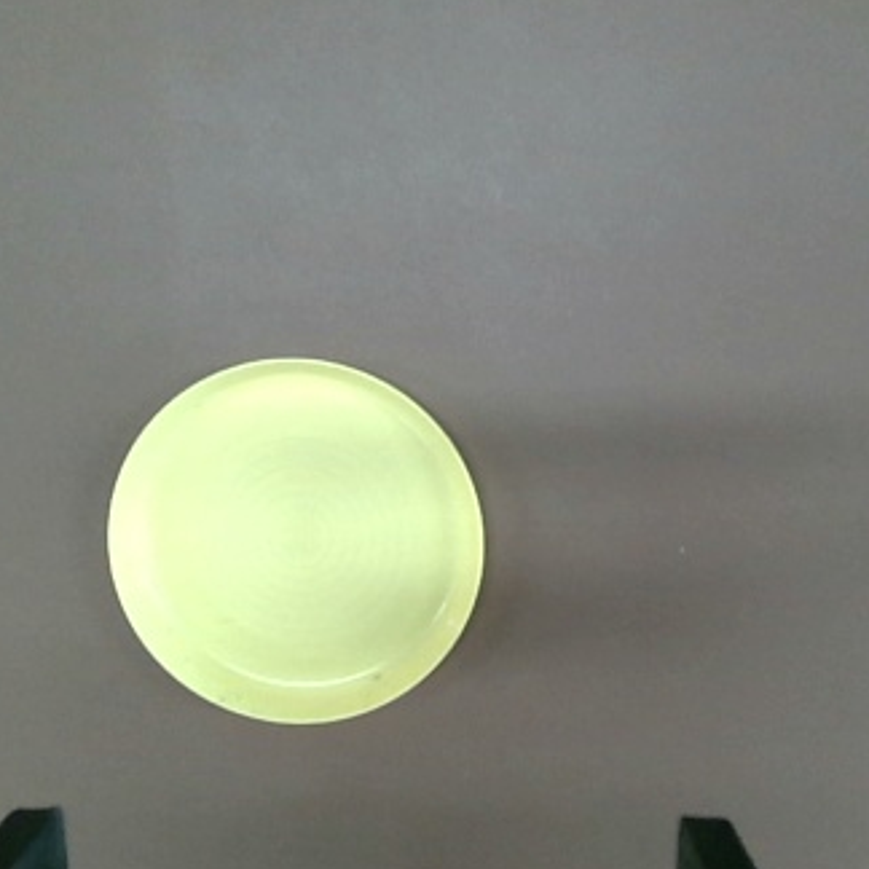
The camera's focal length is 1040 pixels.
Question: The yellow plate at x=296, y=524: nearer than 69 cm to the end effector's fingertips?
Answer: Yes

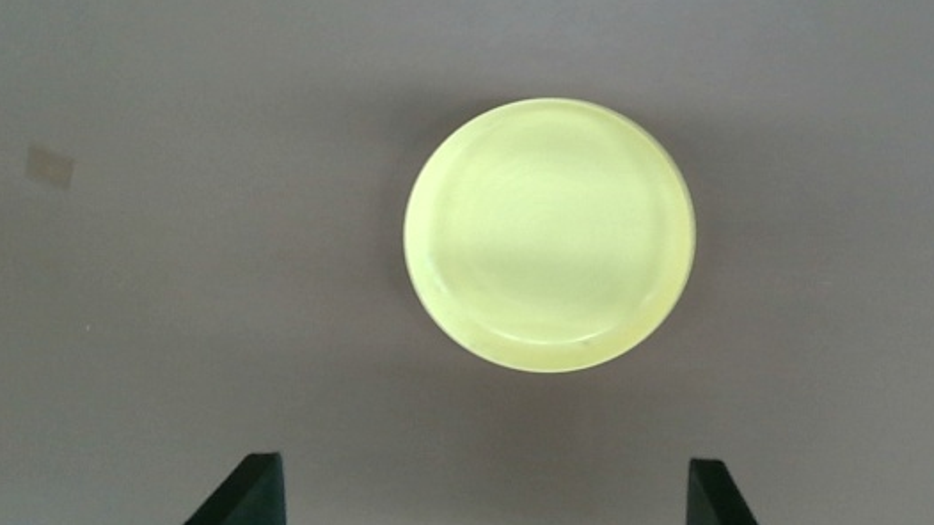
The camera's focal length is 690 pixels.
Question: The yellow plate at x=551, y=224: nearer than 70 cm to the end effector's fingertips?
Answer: Yes

